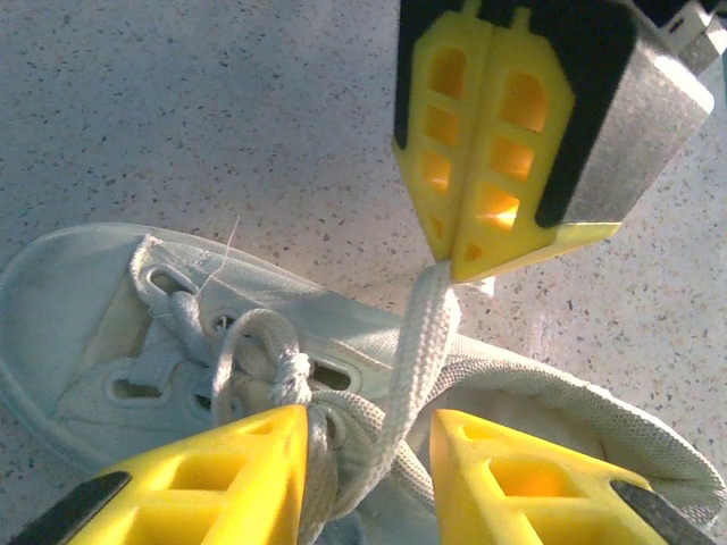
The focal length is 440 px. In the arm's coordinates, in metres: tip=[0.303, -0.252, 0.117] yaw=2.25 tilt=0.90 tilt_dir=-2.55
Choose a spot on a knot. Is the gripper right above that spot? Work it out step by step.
Knot: at (291, 391)
Going straight down, the gripper lands at: (362, 438)
Error right in the image ~ -0.018 m
Error up in the image ~ 0.011 m
Image right, in the arm's axes = (cos(yaw), sin(yaw)) = (cos(2.25), sin(2.25)) = (-0.628, 0.778)
Image up, in the arm's axes = (-sin(yaw), cos(yaw)) = (-0.778, -0.628)
Move = error right * image right + error up * image up = -0.018 * (-0.628, 0.778) + 0.011 * (-0.778, -0.628) = (0.003, -0.021) m
Target = tip + move = (0.303, -0.252) + (0.003, -0.021) = (0.306, -0.273) m
Length of the move = sqrt(0.003**2 + (-0.021)**2) = 0.021 m
Lined up (within 0.02 m)? 0.021 >= 0.02, so no
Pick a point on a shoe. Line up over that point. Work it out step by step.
Shoe: at (148, 337)
Going straight down, the gripper lands at: (362, 438)
Error right in the image ~ -0.070 m
Error up in the image ~ 0.033 m
Image right, in the arm's axes = (cos(yaw), sin(yaw)) = (cos(2.25), sin(2.25)) = (-0.628, 0.778)
Image up, in the arm's axes = (-sin(yaw), cos(yaw)) = (-0.778, -0.628)
Move = error right * image right + error up * image up = -0.070 * (-0.628, 0.778) + 0.033 * (-0.778, -0.628) = (0.018, -0.075) m
Target = tip + move = (0.303, -0.252) + (0.018, -0.075) = (0.321, -0.327) m
Length of the move = sqrt(0.018**2 + (-0.075)**2) = 0.077 m
Already lined up (within 0.02 m)? 0.077 >= 0.02, so no
